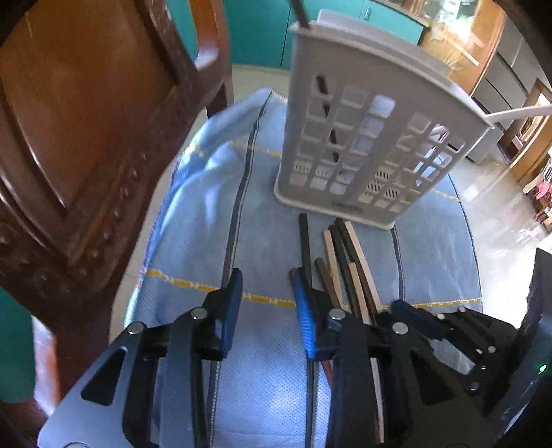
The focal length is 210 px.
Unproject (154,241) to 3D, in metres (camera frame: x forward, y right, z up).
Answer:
(0.149, -0.087, -0.012)

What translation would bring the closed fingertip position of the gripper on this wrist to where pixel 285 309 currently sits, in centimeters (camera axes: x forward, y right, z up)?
(0.8, 1.3, -2.3)

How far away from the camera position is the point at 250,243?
0.520 feet

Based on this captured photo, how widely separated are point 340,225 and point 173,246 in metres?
0.136

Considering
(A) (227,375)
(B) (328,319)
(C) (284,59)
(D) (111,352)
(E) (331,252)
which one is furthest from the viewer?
(C) (284,59)

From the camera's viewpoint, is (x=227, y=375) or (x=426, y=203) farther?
(x=426, y=203)

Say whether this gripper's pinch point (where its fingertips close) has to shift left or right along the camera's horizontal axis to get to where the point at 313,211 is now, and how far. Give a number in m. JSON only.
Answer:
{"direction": "right", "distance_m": 0.040}

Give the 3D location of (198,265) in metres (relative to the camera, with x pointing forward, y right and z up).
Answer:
(0.145, -0.049, -0.029)

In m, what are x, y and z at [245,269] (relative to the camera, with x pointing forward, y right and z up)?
(0.149, -0.015, -0.031)

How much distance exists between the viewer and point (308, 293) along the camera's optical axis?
9.6cm

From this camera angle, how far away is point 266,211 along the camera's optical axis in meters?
0.173

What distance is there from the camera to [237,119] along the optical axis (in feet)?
0.705

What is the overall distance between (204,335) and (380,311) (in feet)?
0.440

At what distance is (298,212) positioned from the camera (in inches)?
6.92

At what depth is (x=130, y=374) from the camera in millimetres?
43

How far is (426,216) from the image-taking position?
19.3cm

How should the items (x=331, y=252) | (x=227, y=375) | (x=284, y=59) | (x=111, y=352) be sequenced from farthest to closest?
1. (x=284, y=59)
2. (x=331, y=252)
3. (x=227, y=375)
4. (x=111, y=352)

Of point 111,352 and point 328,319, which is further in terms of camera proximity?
point 328,319

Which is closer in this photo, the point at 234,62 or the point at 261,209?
the point at 261,209

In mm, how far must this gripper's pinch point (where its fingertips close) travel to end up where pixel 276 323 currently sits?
32

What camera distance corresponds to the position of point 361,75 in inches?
2.88

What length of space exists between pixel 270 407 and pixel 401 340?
4.11 inches

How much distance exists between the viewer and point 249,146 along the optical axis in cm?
20.3

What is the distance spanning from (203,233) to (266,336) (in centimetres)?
8.8

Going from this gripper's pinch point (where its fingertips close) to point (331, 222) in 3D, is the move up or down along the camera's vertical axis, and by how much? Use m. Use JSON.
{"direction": "up", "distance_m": 0.038}

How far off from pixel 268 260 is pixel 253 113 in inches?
6.91
